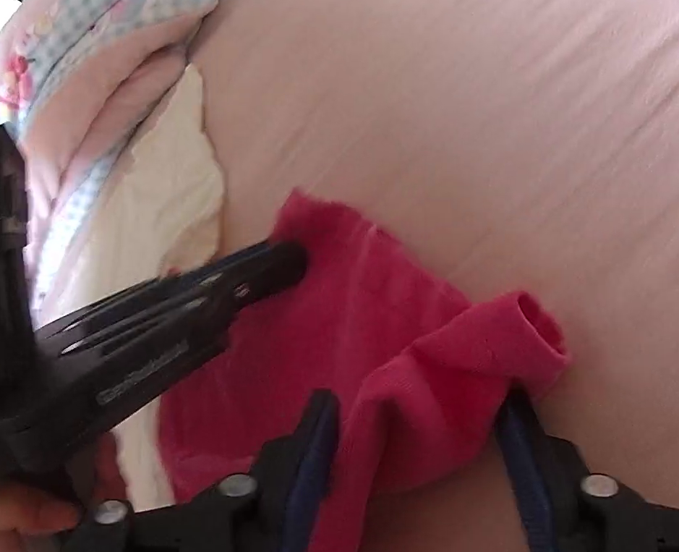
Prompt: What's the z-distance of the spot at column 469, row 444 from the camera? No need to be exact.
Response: ~100 mm

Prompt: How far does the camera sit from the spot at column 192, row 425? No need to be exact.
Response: ~188 mm

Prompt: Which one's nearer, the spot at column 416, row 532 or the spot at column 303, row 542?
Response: the spot at column 303, row 542

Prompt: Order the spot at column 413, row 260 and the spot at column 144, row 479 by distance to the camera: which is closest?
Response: the spot at column 413, row 260

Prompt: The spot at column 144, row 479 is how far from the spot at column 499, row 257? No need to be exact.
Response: ~227 mm

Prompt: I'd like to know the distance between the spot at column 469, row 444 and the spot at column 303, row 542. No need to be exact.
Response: ~48 mm

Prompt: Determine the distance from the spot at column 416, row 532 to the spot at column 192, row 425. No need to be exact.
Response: ~118 mm

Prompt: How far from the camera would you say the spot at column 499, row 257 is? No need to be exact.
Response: ~118 mm

